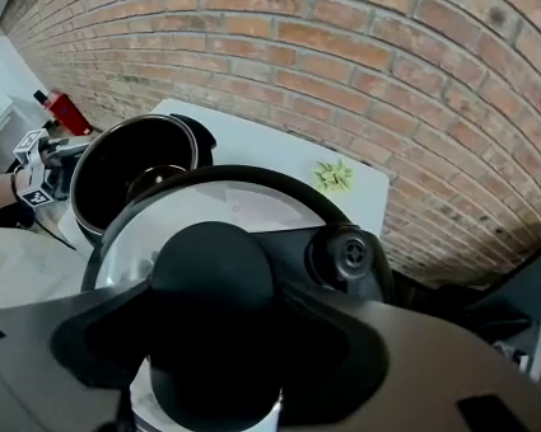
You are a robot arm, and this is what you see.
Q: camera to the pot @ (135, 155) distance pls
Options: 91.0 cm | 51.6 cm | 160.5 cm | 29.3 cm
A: 29.3 cm
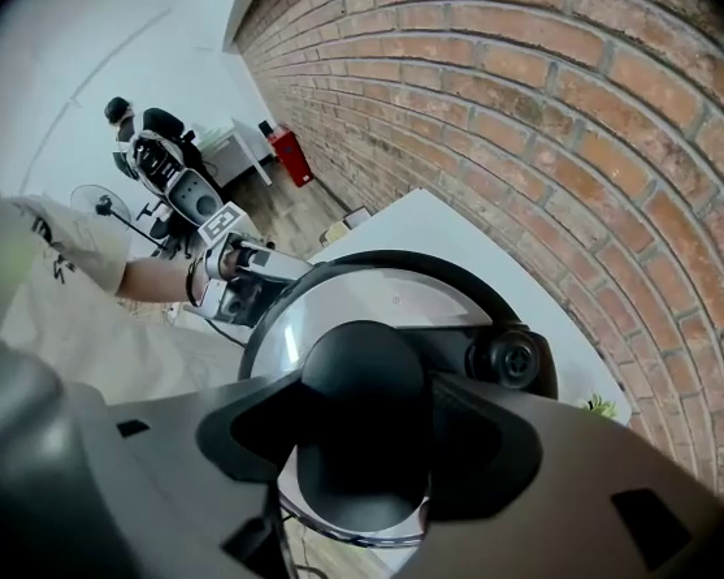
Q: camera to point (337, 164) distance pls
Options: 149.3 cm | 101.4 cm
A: 101.4 cm
